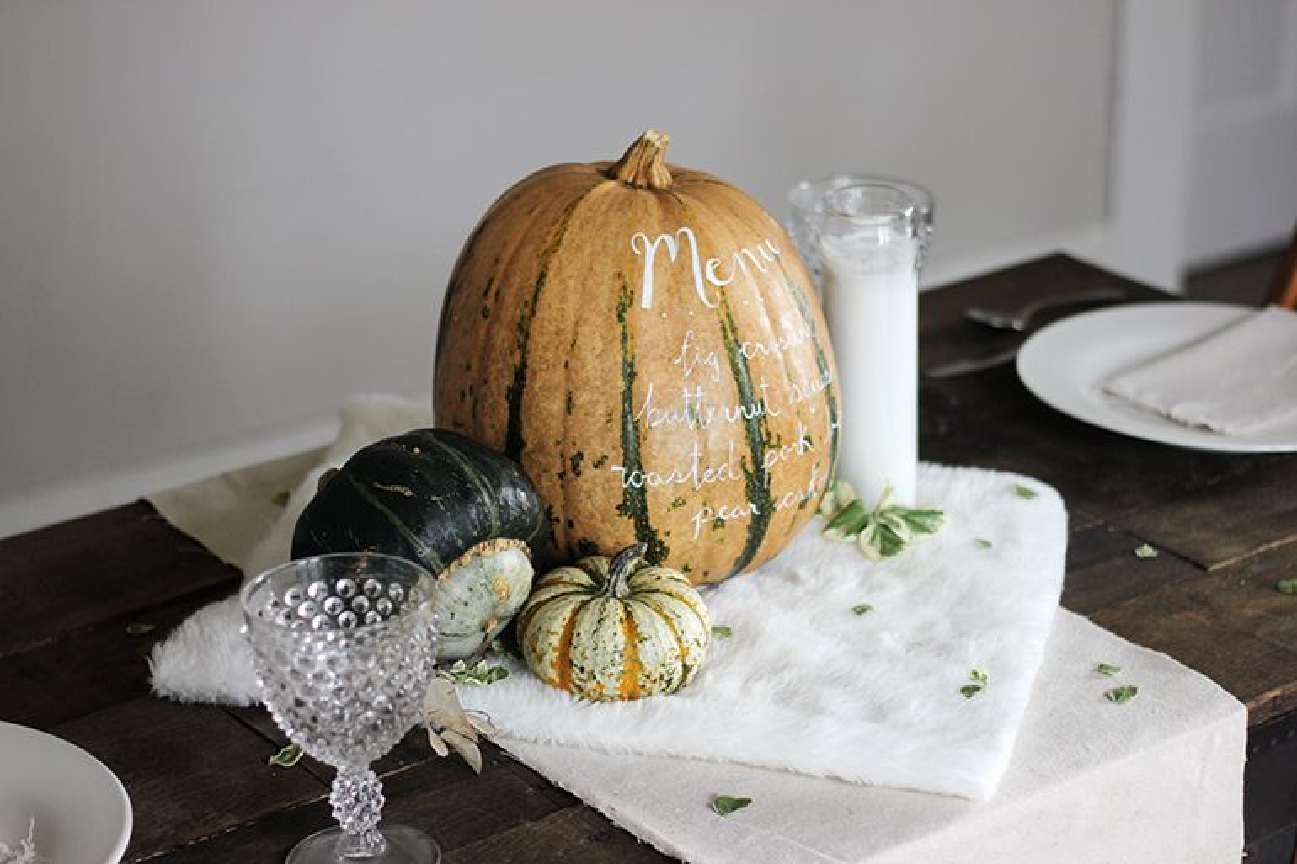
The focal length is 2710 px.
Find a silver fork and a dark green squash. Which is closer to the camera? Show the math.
Silver fork: pixel (1035, 307), depth ≈ 238.0 cm
Dark green squash: pixel (421, 501), depth ≈ 168.4 cm
Compare the depths: 168.4 < 238.0
Closer: dark green squash
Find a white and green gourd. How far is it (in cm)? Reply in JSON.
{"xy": [615, 629], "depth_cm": 167.9}
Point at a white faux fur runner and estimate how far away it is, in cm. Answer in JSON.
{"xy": [792, 650], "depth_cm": 175.3}
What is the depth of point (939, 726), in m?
1.663
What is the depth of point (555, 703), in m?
1.690
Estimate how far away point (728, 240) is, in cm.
178.4
